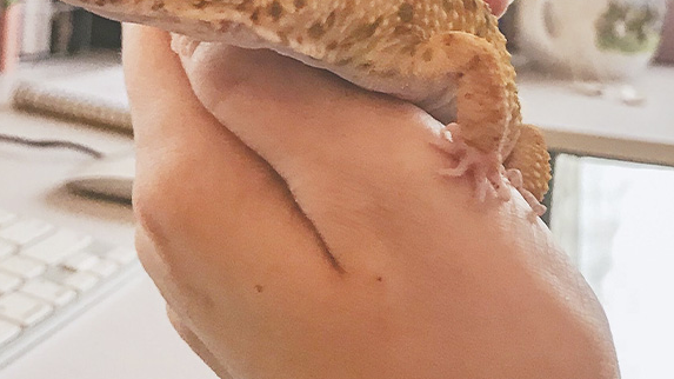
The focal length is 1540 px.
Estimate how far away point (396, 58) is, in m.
0.650
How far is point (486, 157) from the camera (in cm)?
63.3
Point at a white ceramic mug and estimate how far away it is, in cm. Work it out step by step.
Location: (589, 15)
Opposite edges: (518, 4), (660, 28)
Size in the image = √((660 − 518)² + (28 − 4)²) = 144 px
True size ≈ 10.2 cm
Distance from the camera = focal length × true size / size in the image = 1540 × 10.2 / 144 = 109.1 cm
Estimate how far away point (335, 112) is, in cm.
63.5
